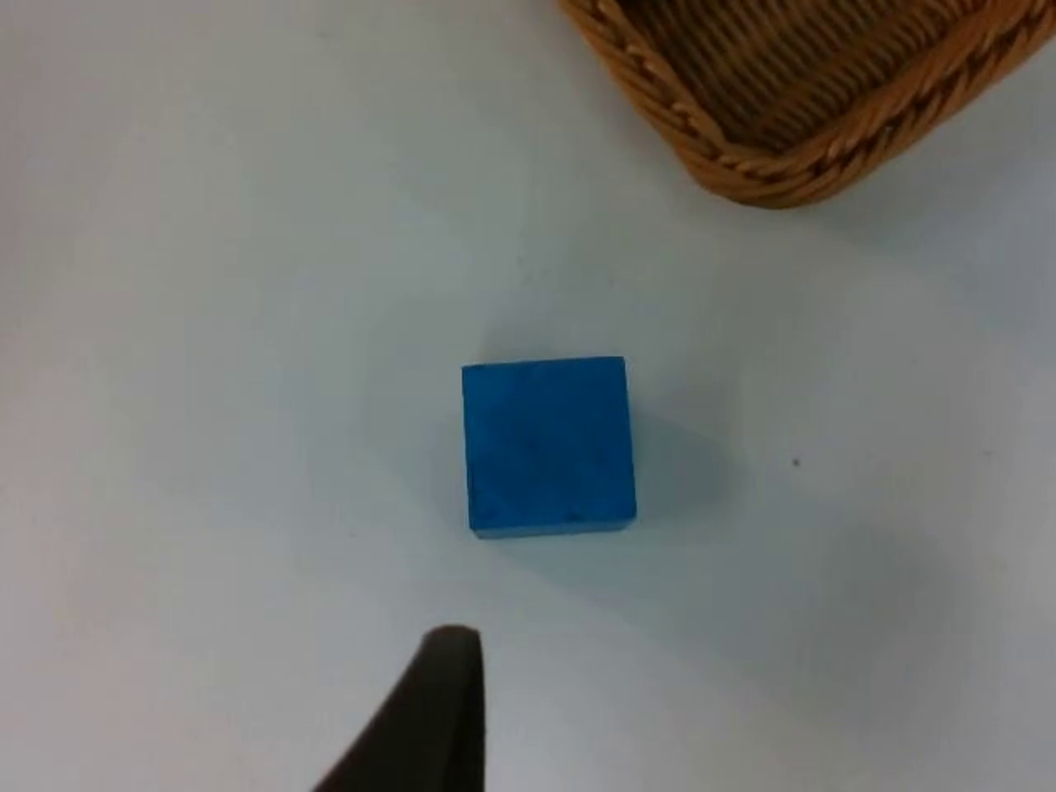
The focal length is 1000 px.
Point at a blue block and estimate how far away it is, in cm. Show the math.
Location: (548, 421)
Edge pixels: (542, 362), (554, 532)
Apparent span = √((554 - 542)² + (532 - 362)²) = 170 px
True span ≈ 5.2 cm
Depth = focal length × true span / apparent span = 1000 × 5.2 / 170 = 30.6 cm
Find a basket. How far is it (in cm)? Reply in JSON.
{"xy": [779, 98], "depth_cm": 35.7}
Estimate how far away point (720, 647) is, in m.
0.336
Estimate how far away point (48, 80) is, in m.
0.380
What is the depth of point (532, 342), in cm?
35.7
